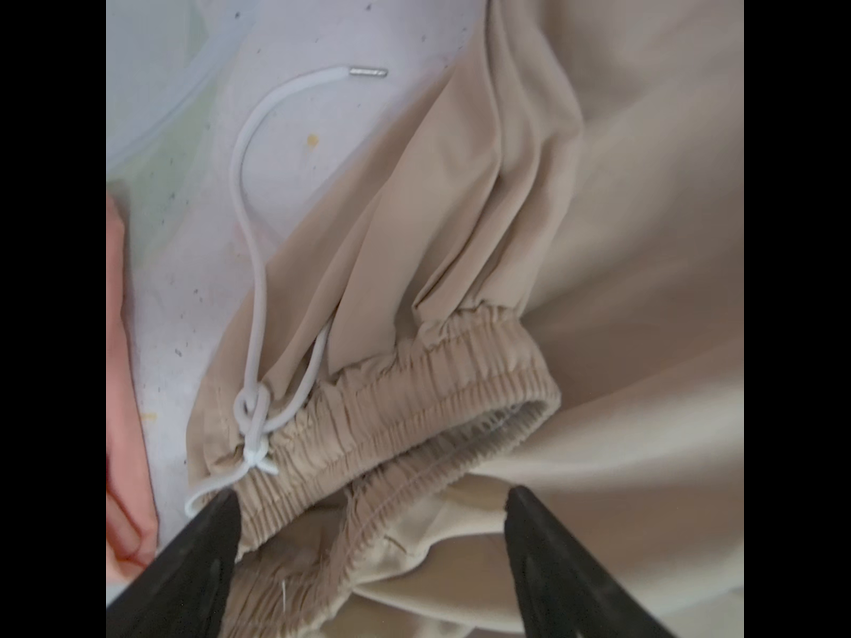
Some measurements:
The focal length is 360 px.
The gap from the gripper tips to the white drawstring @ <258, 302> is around 11.0 cm.
